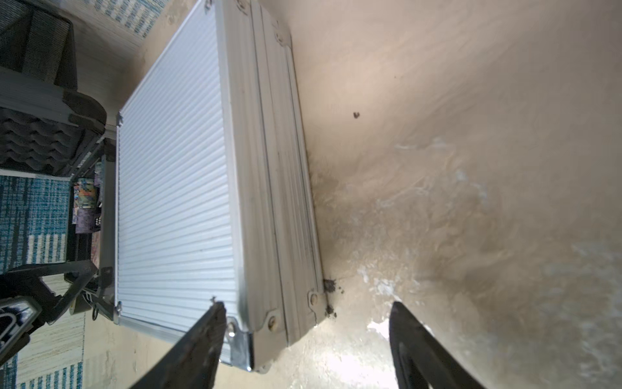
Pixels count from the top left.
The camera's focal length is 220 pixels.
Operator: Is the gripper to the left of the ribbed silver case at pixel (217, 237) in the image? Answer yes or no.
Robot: No
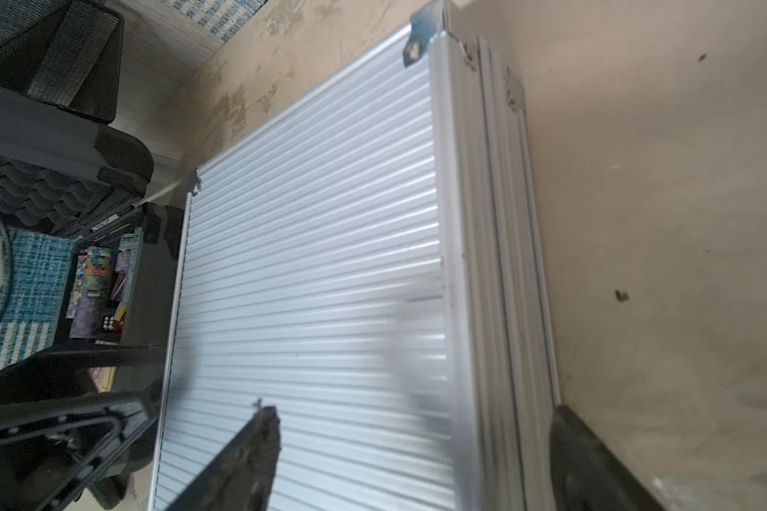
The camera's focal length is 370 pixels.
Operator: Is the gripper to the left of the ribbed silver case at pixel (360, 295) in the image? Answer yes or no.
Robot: No
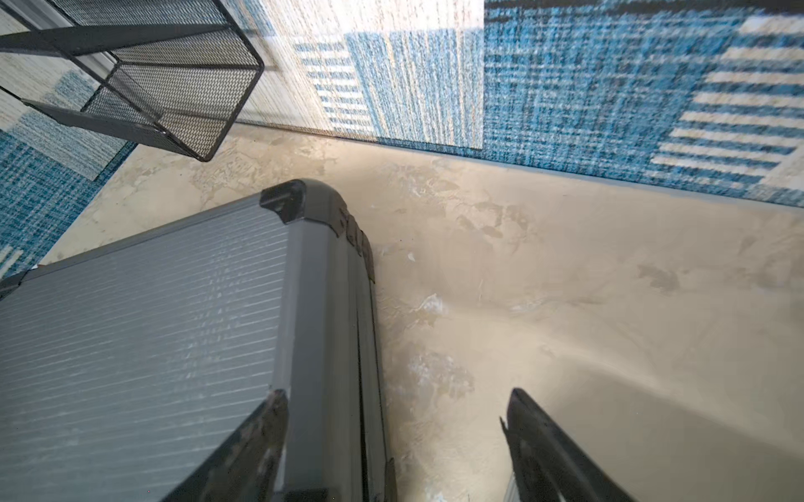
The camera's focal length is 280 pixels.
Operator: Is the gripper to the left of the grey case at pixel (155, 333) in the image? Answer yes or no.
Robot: No
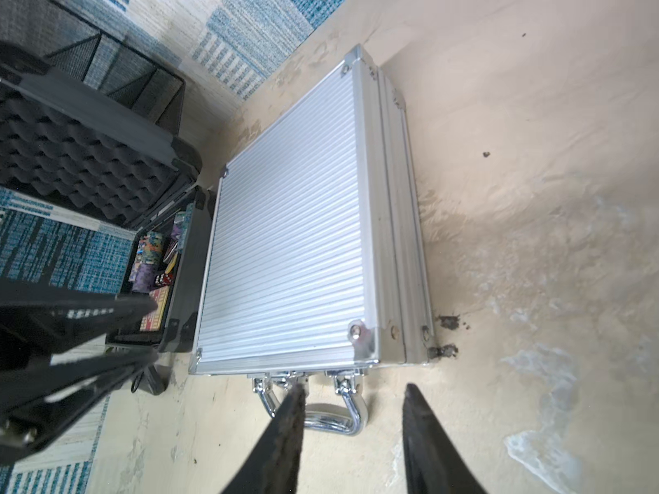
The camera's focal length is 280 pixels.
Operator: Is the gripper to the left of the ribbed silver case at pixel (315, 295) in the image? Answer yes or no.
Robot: No
